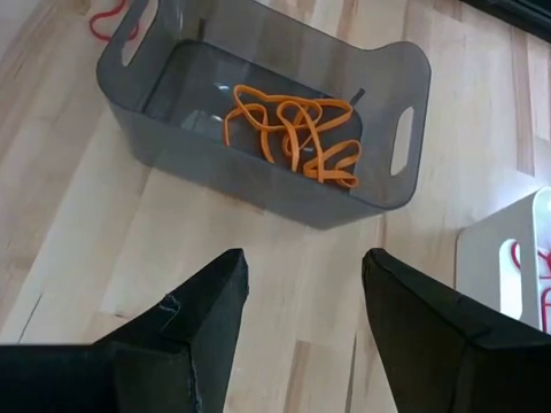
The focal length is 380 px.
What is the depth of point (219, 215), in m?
0.272
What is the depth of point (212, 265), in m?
0.092
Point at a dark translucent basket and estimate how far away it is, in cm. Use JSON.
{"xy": [219, 44], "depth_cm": 31.4}
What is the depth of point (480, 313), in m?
0.069
